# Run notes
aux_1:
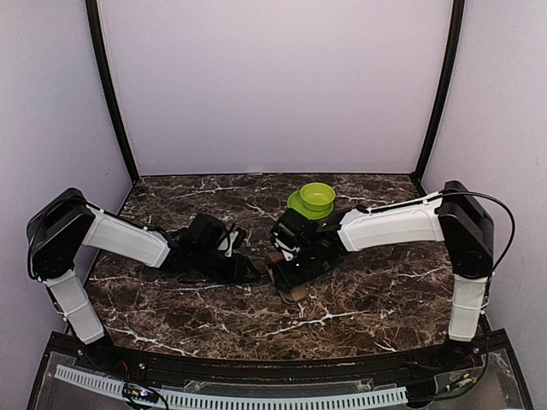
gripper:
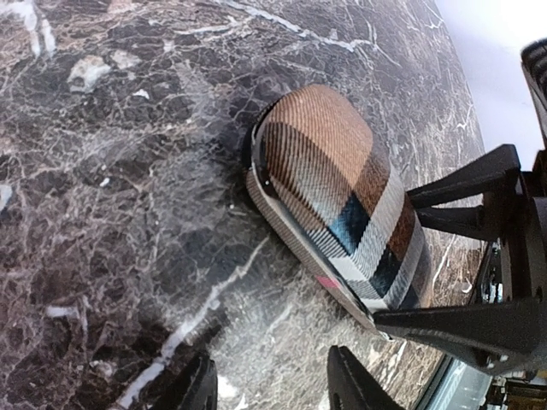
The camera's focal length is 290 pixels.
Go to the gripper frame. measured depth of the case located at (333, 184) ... 9 cm
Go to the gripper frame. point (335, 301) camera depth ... 15 cm
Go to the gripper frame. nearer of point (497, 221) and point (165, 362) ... point (165, 362)
